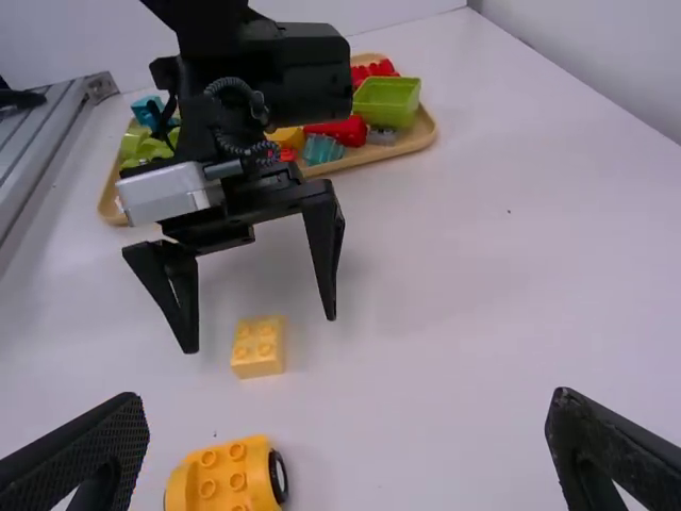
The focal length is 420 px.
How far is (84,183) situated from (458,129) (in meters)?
0.453

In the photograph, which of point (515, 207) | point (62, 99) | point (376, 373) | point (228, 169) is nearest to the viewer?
point (228, 169)

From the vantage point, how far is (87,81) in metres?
0.675

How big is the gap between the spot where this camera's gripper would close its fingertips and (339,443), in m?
0.170

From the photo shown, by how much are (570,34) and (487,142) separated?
9.12 inches

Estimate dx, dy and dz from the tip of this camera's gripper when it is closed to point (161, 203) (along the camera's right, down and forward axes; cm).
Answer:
(-8.6, -6.2, 10.1)

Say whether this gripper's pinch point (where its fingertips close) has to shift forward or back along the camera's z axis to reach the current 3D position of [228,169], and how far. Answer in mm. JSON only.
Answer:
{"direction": "forward", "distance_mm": 112}

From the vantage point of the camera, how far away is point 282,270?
0.354 meters

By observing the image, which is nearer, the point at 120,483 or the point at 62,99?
the point at 120,483

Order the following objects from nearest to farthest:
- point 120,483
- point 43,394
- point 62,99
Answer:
point 120,483 → point 43,394 → point 62,99

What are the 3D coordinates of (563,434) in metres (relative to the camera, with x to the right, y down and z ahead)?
(0.047, 0.037, 0.087)

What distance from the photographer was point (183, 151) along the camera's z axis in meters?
0.201

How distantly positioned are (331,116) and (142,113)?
409 millimetres

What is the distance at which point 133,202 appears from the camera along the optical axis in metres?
0.195

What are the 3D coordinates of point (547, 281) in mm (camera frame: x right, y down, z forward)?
(150, 15, 303)

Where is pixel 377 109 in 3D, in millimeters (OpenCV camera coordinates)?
(37, -157, 432)

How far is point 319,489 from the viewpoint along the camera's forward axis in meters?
0.232

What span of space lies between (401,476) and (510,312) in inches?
5.25

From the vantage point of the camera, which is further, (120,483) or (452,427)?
(452,427)

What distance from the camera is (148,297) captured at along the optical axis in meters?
0.357

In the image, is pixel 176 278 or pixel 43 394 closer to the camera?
pixel 176 278

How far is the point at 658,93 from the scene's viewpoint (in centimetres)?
42.1

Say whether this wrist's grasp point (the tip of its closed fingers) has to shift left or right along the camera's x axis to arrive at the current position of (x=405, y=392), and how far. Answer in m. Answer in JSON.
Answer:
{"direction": "right", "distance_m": 0.040}

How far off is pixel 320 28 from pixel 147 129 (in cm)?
37.8

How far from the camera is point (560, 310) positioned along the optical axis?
0.937 ft

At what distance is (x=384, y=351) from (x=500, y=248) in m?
0.130

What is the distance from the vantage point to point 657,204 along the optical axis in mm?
339
